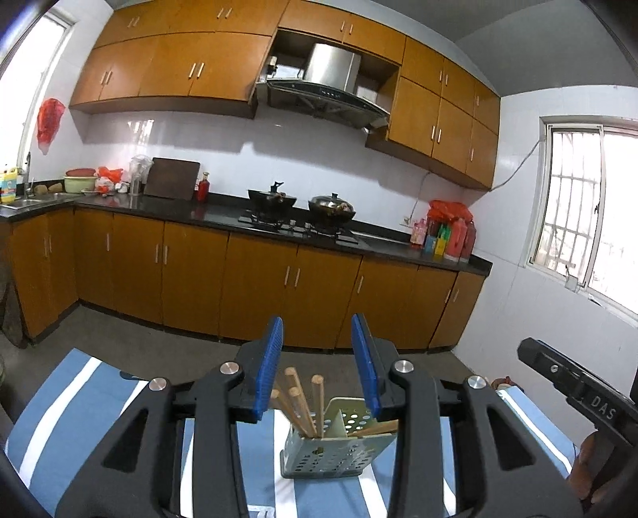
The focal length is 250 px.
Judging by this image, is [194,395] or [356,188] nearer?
[194,395]

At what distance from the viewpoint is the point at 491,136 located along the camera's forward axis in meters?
1.57

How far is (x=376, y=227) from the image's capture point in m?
1.98

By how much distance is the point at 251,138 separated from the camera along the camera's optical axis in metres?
1.61

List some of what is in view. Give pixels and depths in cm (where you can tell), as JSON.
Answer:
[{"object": "black worktop", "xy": [223, 208]}, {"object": "brown cabinets", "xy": [191, 278], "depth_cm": 125.2}, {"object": "chopsticks", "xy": [303, 403]}, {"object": "extractor hood", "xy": [331, 83]}, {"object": "striped cloth", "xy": [80, 399]}, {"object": "utensil holder", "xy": [331, 454], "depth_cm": 23.4}]

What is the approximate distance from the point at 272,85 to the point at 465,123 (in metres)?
1.49

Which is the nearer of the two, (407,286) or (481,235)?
(407,286)

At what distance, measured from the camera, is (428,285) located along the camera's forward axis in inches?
61.98

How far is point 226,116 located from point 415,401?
6.431ft

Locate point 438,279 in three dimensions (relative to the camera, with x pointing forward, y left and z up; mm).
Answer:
(1583, -848, -149)

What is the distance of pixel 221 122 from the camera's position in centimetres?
152.7

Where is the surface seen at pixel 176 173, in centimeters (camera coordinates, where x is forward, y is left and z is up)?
(151.6, 103.6, 62.8)

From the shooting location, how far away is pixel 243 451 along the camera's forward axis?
27.9cm

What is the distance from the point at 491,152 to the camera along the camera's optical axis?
1611mm

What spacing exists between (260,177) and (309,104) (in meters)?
0.63

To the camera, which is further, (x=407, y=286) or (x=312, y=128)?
(x=312, y=128)

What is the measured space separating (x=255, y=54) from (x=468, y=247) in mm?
2166

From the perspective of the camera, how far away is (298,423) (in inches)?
7.41
